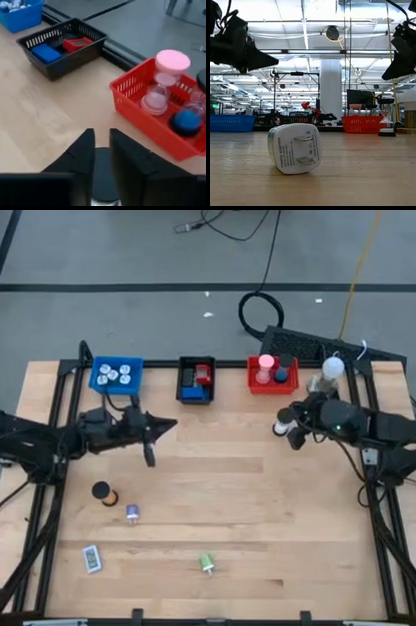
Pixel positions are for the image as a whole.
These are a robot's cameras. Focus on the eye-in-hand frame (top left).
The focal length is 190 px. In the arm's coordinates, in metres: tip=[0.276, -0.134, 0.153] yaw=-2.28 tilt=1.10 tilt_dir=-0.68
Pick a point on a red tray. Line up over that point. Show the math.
Red tray: pixel (150, 128)
Going straight down, the gripper lands at: (98, 178)
Offset right in the image ~ 0.080 m
Offset up in the image ~ 0.095 m
Image right, in the arm's axes = (cos(yaw), sin(yaw)) = (cos(-2.28), sin(-2.28)) = (-0.651, -0.759)
Image up, in the arm's axes = (-sin(yaw), cos(yaw)) = (0.759, -0.651)
Move = offset right * image right + offset up * image up = 0.080 * (-0.651, -0.759) + 0.095 * (0.759, -0.651) = (0.020, -0.123) m
New position = tip + move = (0.276, -0.134) + (0.020, -0.123) = (0.296, -0.257) m
Distance to move = sqrt(0.020**2 + (-0.123)**2) = 0.125 m
Lined up already (within 0.02 m)? 0.125 >= 0.02, so no
